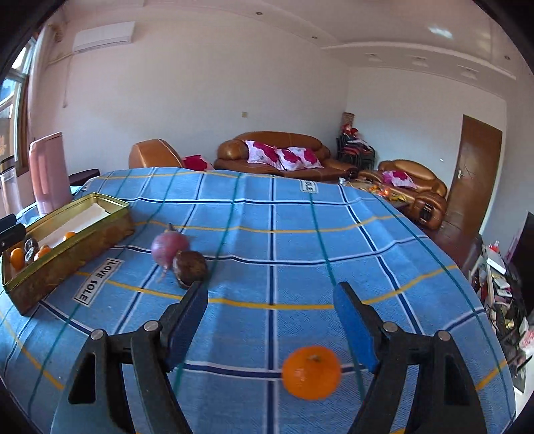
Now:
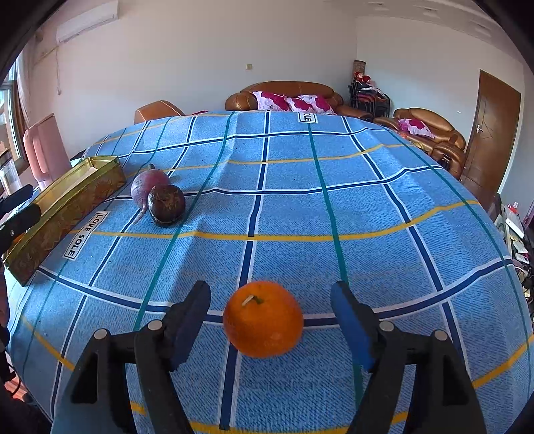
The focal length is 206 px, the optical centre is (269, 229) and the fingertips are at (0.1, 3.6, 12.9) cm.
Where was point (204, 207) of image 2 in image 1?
[224, 275]
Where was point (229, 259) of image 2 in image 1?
[256, 325]
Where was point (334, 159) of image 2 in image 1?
[334, 231]
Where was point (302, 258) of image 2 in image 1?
[315, 323]
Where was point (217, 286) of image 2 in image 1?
[248, 348]
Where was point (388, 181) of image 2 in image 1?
[380, 253]
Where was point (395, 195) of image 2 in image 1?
[386, 266]
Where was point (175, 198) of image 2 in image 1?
[200, 265]
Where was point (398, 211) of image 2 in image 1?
[389, 280]
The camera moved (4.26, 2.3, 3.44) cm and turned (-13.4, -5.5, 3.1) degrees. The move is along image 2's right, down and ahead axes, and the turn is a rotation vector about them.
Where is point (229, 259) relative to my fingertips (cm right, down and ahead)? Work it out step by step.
In image 1: (256, 325)
Lens distortion: small
Corrected for the turn = (256, 325) rotated by (13.4, 5.5, -3.1) degrees = (280, 271)
Parallax in x = 280 - 229 = 51 px
Pixels from centre = 280 - 269 = 11 px
Depth = (focal length × move right - pixels from centre × move ahead) / parallax = (206 × 4.26 - 11 × 3.44) / 51 = (877.56 - 37.84) / 51 = 839.72 / 51 = 16.5 cm
Right of the camera = (x - centre x) × depth / focal length = (229 - 269) × 16.5 / 206 = -3.2 cm
Down from the camera = (y - centre y) × depth / focal length = (259 - 229) × 16.5 / 206 = 2.4 cm
From the fingertips = (right, down, depth) - fingertips = (-3.2, 2.4, 16.5) - (0.1, 3.6, 12.9) = (-3.3, -1.2, 3.6) cm
If I closed now, would that point be between the fingertips? no
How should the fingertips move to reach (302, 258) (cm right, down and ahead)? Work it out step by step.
In image 1: (315, 323)
Lens distortion: too large to triangulate
Depth ≈ 16.7 cm
Right of the camera = (x - centre x) × depth / focal length = (302 - 269) × 16.7 / 206 = 2.7 cm
Down from the camera = (y - centre y) × depth / focal length = (258 - 229) × 16.7 / 206 = 2.4 cm
From the fingertips = (right, down, depth) - fingertips = (2.7, 2.4, 16.7) - (0.1, 3.6, 12.9) = (2.6, -1.2, 3.8) cm
If I closed now, would that point be between the fingertips? no
